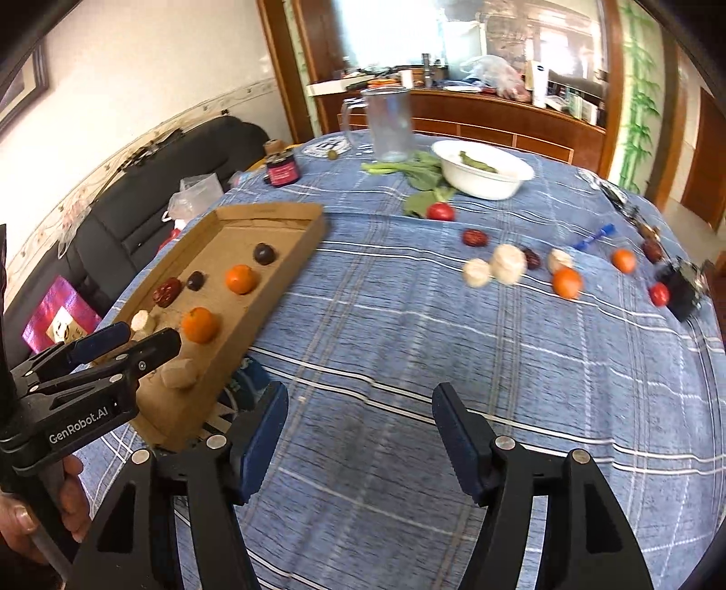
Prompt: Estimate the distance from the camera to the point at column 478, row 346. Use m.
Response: 0.211 meters

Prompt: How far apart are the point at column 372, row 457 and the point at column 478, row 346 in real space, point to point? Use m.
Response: 0.120 meters

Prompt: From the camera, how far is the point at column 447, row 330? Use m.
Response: 0.225 meters

